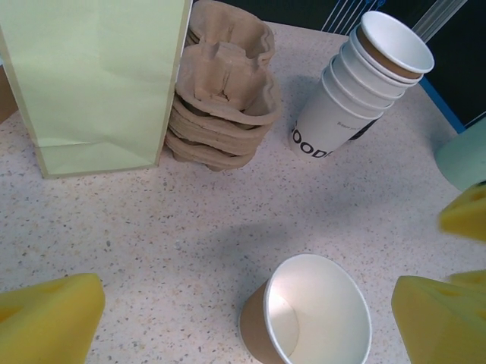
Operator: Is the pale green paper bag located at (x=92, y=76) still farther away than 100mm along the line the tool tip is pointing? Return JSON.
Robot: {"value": true}
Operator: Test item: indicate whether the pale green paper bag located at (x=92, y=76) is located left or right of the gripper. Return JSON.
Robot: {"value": "left"}
